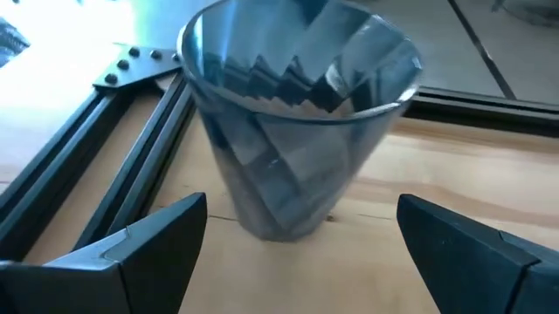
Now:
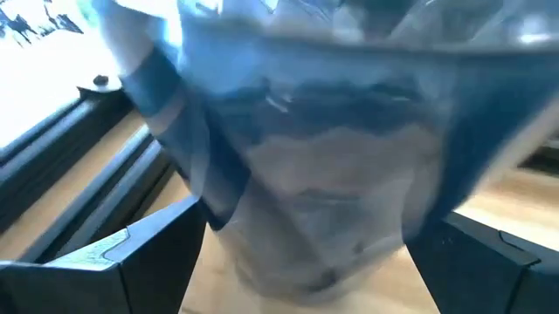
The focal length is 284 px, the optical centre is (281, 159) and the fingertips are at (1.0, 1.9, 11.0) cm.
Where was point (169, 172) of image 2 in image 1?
[184, 128]
